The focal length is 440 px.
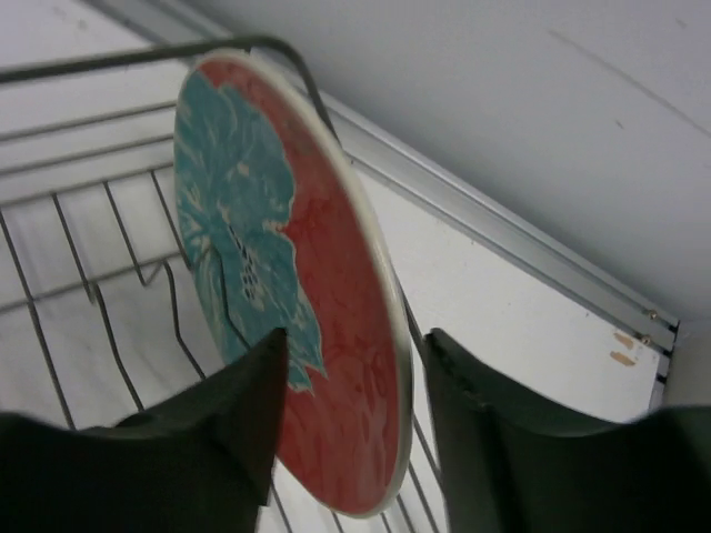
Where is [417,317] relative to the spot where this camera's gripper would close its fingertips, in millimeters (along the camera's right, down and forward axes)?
(51, 15, 210)

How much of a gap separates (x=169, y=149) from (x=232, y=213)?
4.50 inches

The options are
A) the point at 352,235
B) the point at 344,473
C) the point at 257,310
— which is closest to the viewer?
the point at 352,235

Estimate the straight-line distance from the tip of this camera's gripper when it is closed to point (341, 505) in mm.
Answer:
96

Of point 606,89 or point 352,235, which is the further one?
point 606,89

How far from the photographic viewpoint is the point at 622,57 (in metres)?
0.270

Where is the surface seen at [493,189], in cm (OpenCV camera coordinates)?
(13.3, -7.8, 42.2)

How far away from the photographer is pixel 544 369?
390mm

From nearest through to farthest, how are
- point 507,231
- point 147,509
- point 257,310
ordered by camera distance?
point 147,509 < point 257,310 < point 507,231

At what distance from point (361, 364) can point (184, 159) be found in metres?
0.160

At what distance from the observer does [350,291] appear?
0.148m

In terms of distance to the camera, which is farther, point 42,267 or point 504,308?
point 504,308

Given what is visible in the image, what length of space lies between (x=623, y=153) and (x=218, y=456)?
364 mm

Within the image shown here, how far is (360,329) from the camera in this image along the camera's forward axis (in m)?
0.147

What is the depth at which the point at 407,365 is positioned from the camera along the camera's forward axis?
125mm

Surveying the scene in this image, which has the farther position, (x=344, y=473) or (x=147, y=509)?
(x=344, y=473)

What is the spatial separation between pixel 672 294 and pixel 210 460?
52.3cm

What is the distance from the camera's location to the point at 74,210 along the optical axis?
287 millimetres

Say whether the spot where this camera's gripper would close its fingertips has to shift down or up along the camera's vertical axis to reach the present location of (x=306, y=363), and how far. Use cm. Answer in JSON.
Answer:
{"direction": "down", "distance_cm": 2.4}

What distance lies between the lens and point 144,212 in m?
0.299

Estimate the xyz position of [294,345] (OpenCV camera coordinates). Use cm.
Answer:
(-3.2, 3.9, 22.7)

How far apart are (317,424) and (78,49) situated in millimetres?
306

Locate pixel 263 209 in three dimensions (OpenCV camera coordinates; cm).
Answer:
(-4.3, -2.8, 20.6)

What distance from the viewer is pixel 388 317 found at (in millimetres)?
123

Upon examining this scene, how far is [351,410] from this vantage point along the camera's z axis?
17.6 cm

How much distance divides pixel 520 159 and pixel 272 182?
26.7 cm

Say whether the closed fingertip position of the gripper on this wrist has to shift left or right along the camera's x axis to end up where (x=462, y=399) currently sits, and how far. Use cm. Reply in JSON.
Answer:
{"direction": "right", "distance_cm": 2.3}
